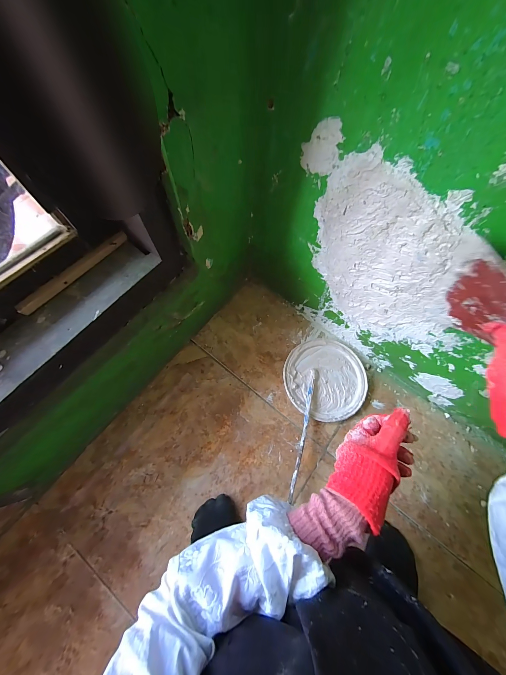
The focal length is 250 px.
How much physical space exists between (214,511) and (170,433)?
0.532 feet

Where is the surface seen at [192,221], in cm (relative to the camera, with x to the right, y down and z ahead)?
(-8.3, -15.9, 34.3)

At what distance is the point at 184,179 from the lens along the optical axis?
0.940 feet

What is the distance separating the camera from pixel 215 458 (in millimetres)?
488

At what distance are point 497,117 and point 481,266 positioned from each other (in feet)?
0.410

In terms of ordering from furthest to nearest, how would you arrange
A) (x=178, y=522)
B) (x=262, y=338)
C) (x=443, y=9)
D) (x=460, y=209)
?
(x=262, y=338)
(x=178, y=522)
(x=460, y=209)
(x=443, y=9)

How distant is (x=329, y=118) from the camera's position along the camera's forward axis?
0.287 meters

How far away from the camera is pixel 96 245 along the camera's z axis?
1.170 ft

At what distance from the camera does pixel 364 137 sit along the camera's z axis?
279mm

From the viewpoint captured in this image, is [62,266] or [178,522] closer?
[62,266]

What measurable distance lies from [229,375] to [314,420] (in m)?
0.202

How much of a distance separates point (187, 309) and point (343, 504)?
39.2 cm

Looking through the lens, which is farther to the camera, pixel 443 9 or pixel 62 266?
pixel 62 266

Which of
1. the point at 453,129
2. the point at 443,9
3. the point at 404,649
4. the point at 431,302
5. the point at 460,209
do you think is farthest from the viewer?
the point at 431,302

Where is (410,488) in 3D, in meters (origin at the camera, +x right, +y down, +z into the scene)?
(0.303, 0.290, 0.479)

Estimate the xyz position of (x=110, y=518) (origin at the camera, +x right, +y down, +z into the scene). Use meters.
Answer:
(-0.256, 0.323, 0.446)

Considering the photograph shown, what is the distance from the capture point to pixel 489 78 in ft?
0.646

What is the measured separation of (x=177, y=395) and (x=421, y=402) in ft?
1.727

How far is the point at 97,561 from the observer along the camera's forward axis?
42.3 cm

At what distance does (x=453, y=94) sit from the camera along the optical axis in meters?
0.215

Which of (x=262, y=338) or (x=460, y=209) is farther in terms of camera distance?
(x=262, y=338)

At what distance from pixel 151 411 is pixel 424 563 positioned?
22.43 inches

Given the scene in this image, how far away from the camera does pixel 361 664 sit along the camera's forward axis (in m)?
0.145
